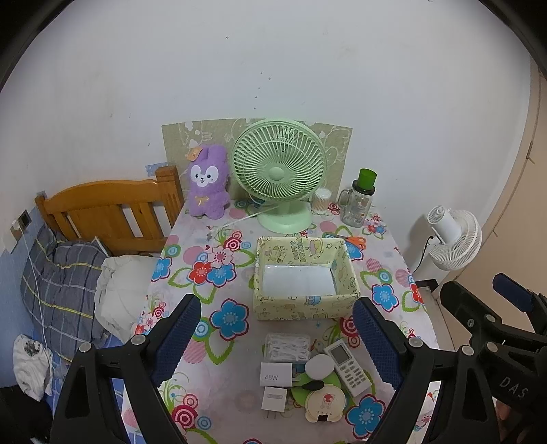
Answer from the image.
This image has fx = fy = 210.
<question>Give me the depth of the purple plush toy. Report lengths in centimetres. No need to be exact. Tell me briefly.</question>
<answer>Estimated at 60 centimeters.</answer>
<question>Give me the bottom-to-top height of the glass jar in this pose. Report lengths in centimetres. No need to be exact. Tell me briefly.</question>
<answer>It's 13 centimeters tall.</answer>
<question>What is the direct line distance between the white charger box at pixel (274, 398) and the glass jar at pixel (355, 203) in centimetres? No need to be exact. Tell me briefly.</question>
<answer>It's about 55 centimeters.</answer>
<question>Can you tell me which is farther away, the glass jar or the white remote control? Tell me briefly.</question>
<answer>The farther one is the glass jar.</answer>
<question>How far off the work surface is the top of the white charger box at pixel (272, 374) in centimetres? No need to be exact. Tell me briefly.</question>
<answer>It reaches 3 centimeters.</answer>
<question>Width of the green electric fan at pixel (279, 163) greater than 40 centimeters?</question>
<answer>no</answer>
